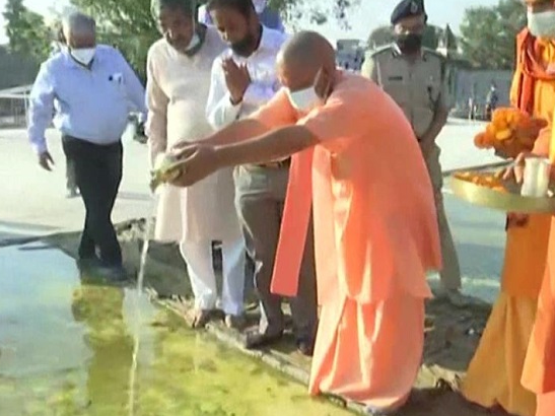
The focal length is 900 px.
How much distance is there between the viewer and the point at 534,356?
110 inches

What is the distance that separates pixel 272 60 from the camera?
4.40 meters

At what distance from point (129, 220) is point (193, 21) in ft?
10.2

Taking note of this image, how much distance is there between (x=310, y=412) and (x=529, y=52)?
5.83 feet

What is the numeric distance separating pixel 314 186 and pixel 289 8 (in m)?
22.4

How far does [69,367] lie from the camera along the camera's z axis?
14.9ft

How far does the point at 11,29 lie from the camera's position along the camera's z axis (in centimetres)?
2636

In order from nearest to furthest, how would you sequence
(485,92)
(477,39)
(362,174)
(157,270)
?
(362,174) → (157,270) → (485,92) → (477,39)

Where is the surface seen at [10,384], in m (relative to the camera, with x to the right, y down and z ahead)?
(-1.29, 0.85, 4.36)

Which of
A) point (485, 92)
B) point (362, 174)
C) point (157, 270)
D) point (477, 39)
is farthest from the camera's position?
point (477, 39)

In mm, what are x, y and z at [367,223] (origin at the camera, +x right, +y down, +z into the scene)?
(367, 64, 3645)

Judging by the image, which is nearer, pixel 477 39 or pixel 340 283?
pixel 340 283

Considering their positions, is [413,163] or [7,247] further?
[7,247]

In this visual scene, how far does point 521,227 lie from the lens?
3.52 meters

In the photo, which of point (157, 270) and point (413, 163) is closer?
point (413, 163)

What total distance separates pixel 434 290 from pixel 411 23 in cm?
160

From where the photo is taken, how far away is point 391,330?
370 cm

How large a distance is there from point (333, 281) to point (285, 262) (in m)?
0.28

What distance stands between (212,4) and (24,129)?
40.7 ft

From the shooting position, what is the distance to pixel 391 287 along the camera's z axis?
363cm

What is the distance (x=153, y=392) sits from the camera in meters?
4.25

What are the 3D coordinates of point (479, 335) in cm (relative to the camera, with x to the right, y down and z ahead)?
(107, 68, 475)

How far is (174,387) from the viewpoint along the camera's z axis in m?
4.30
